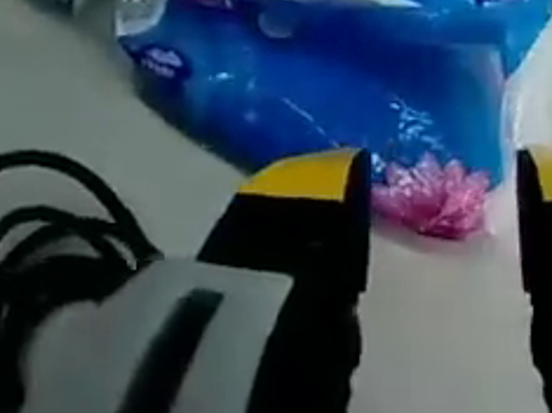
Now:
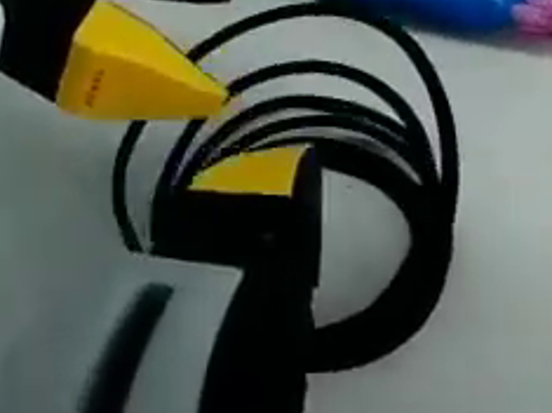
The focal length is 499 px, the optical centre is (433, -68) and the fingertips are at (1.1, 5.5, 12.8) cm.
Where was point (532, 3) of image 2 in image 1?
[397, 187]
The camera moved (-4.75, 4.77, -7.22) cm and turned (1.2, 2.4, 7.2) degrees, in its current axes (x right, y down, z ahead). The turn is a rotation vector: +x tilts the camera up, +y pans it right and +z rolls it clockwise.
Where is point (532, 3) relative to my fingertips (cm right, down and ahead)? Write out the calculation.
Same point in image 1: (397, 187)
Lens distortion: too large to triangulate
Depth by eye ~ 20.4 cm
Right of the camera = (x - centre x) * depth / focal length = (532 - 433) * 20.4 / 499 = 4.0 cm
Down from the camera = (y - centre y) * depth / focal length = (3 - (-68)) * 20.4 / 499 = 2.9 cm
From the fingertips = (right, down, depth) - fingertips = (4.0, 2.9, 20.4) - (1.1, 5.5, 12.8) = (2.9, -2.6, 7.6) cm
Is that point where the fingertips would close? no
